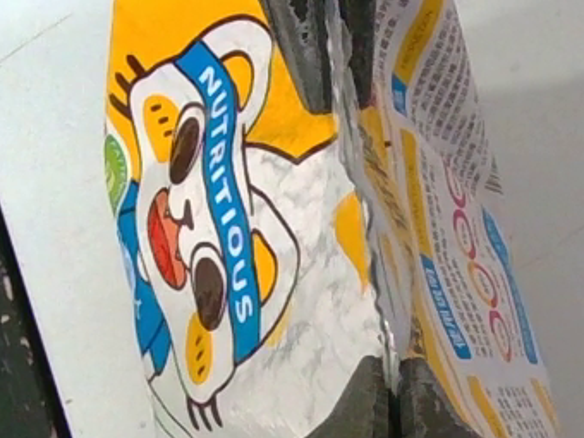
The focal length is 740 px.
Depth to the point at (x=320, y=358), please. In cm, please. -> Roughly 17.4 centimeters from the viewpoint.
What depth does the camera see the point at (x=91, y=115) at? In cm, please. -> Estimated at 46.8 centimeters.
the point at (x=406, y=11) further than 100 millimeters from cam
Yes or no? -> Yes
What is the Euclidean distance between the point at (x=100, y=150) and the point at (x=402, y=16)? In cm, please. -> Looks like 26.5 centimeters.
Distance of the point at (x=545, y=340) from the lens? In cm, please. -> Roughly 40.3 centimeters.
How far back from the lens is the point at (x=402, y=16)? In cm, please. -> About 24.1 centimeters from the camera.
